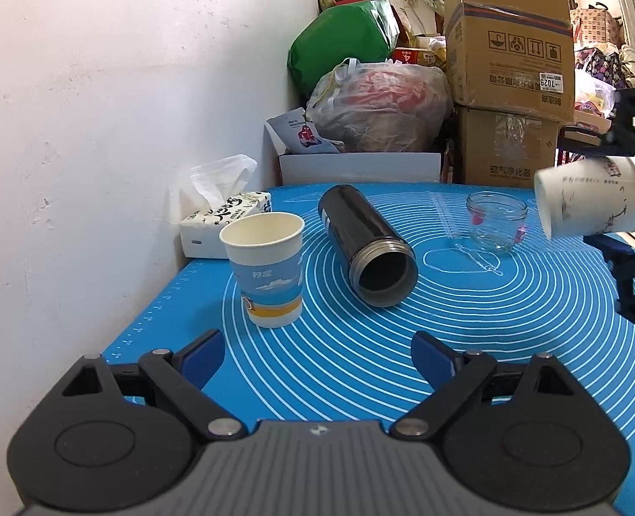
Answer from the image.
range to the blue-banded cup: 9.7 inches
pixel of the blue mat: (468, 321)
black flask position in the image: (367, 243)
